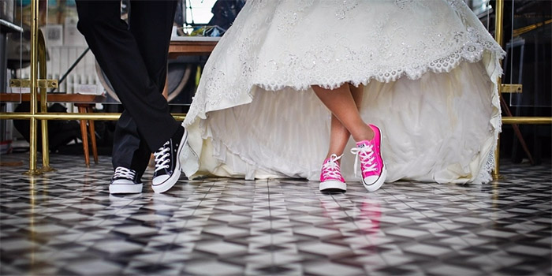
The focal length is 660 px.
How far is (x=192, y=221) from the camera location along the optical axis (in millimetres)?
1552

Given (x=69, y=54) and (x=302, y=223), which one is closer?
(x=302, y=223)

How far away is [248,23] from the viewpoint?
91.7 inches

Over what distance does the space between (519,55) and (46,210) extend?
2541 millimetres

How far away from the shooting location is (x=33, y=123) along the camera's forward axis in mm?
2885

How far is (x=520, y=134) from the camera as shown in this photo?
3838mm

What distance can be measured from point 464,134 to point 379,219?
3.41 ft

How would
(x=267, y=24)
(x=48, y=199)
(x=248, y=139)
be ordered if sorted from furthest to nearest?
(x=248, y=139) → (x=267, y=24) → (x=48, y=199)

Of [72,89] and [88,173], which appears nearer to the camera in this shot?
[88,173]

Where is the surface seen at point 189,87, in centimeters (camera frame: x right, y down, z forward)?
(-61, -35, 466)

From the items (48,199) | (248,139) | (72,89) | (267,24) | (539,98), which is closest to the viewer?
(48,199)

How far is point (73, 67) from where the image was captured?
4355 mm

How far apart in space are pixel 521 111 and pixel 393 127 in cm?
202

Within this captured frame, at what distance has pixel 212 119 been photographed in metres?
2.62

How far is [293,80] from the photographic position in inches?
85.7

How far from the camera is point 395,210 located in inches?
70.4

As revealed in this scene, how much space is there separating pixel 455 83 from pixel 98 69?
2513 mm

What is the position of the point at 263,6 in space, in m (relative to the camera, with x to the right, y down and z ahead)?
(-0.04, -0.46, 2.33)

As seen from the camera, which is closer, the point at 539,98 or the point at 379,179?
the point at 379,179

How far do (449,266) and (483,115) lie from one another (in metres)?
1.49

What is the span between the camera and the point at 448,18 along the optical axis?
2205 millimetres

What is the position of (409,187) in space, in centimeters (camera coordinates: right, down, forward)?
(48, 18, 240)

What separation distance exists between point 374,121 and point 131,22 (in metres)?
1.04
